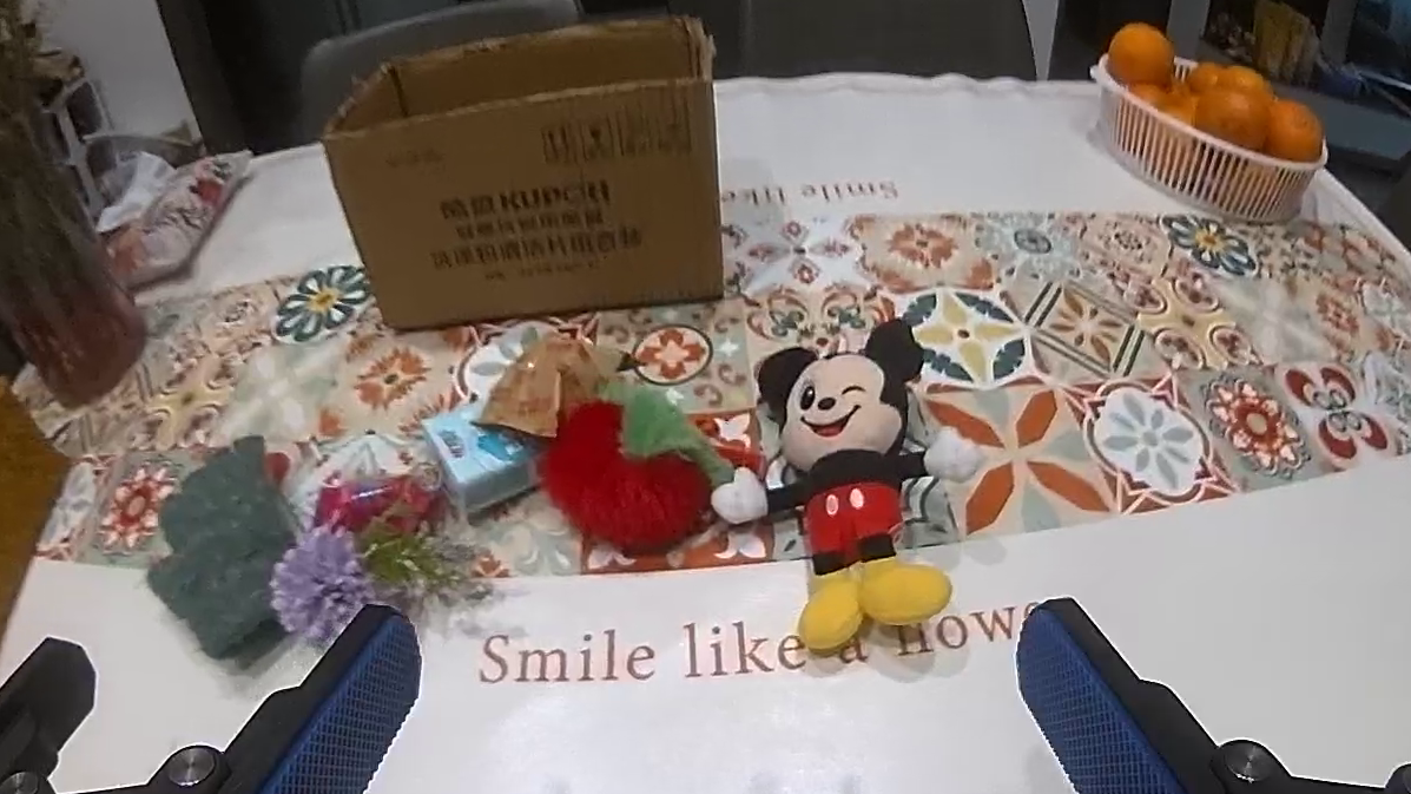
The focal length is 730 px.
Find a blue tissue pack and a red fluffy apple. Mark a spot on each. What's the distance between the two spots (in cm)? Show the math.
Blue tissue pack: pixel (473, 458), depth ≈ 33.9 cm
Red fluffy apple: pixel (628, 477), depth ≈ 31.2 cm
Difference in the image plane ≈ 8.0 cm
Depth difference = 33.9 − 31.2 = 2.7 cm
Total distance = √(difference in the image plane² + depth difference²) = √(8.0² + 2.7²) = 8.4 cm
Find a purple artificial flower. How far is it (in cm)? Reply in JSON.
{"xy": [327, 581], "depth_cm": 27.4}
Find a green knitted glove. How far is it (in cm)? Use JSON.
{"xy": [217, 548], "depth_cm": 29.9}
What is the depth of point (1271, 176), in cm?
48.0
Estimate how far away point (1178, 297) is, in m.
0.45
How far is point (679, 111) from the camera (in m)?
0.37
